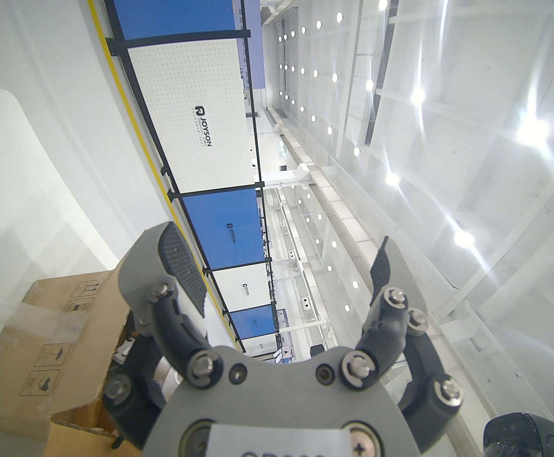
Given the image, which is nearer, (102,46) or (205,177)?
(102,46)

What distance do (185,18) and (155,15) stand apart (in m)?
0.248

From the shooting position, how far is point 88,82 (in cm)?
135.5

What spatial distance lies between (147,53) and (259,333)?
213.98 inches

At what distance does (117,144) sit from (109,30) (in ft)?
3.354

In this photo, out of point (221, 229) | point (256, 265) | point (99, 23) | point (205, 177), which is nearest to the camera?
point (99, 23)

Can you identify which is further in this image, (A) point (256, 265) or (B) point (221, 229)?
(A) point (256, 265)

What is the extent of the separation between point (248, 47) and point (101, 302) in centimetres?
238.5

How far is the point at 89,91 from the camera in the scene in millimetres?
1365

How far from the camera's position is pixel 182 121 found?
2.144 m

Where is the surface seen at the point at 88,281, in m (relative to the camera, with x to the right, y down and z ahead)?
(-0.347, 0.095, 0.352)

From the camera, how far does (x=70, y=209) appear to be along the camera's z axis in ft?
1.547

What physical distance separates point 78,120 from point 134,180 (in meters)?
0.662

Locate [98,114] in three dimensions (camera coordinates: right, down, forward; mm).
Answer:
(-1373, -856, 1457)

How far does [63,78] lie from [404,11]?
14.261ft

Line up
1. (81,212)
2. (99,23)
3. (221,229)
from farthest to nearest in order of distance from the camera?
(221,229) > (99,23) > (81,212)

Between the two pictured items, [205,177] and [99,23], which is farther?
[205,177]

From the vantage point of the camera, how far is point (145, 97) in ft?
6.382

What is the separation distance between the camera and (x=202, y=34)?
1724 mm

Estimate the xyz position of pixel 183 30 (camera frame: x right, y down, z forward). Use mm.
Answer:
(-854, -1727, 1676)

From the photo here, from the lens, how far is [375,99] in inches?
148.28

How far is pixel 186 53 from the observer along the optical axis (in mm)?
1795

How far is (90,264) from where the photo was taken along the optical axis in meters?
0.507
